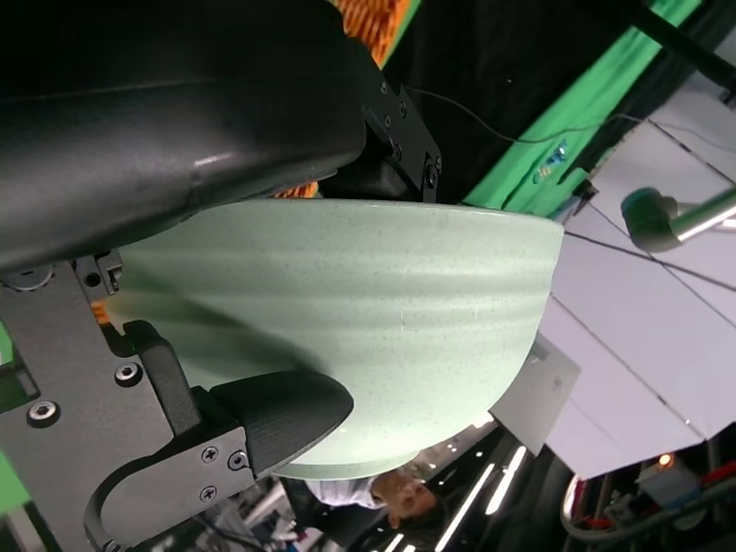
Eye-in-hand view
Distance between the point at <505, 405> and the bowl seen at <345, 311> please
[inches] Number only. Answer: 48.4
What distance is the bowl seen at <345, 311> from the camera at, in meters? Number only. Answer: 0.108
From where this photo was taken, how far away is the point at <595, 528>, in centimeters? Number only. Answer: 407.4
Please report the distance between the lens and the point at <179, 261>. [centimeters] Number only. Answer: 10.1
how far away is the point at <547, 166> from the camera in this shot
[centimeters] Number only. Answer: 89.3
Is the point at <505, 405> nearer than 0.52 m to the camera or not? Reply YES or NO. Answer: NO
